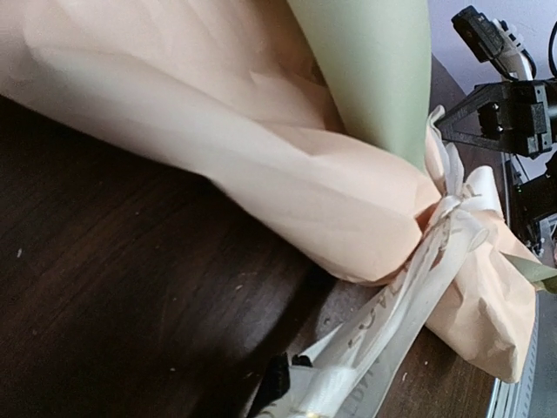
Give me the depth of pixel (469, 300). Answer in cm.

12.1 centimeters

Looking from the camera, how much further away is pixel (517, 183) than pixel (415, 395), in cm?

25.1 centimeters

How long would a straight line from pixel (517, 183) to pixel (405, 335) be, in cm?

46.9 centimeters

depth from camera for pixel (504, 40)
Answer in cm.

18.3 centimeters

